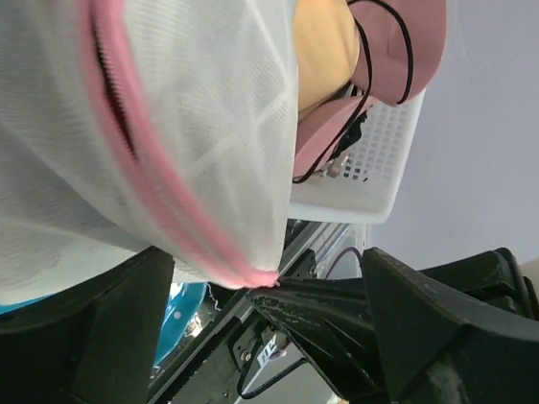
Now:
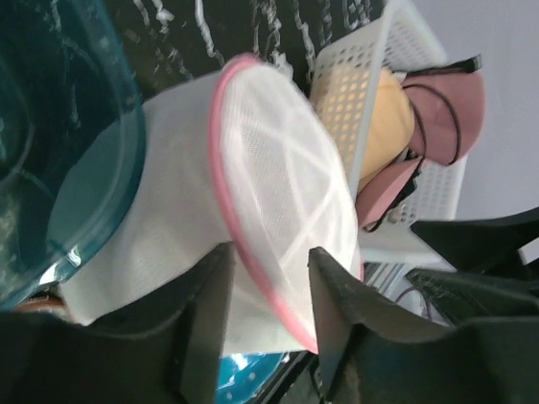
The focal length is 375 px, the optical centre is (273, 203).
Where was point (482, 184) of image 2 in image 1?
[436, 139]
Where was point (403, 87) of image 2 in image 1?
[349, 2]
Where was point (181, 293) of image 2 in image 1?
on the gripper
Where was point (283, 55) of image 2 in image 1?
out of view
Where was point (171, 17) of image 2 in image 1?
out of view
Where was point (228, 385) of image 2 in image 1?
hidden
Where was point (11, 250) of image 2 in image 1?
out of view
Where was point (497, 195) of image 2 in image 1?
[450, 152]
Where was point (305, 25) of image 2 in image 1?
out of view
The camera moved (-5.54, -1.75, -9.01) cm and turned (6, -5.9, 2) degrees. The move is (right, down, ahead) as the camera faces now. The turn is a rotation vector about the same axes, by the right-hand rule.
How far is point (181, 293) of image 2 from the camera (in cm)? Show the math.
Match in image 1: it moves with the camera, so can't triangulate
Depth ≈ 9.3 cm
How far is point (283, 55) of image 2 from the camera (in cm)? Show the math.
Match in image 1: out of view, so can't triangulate
Depth ≈ 39.9 cm
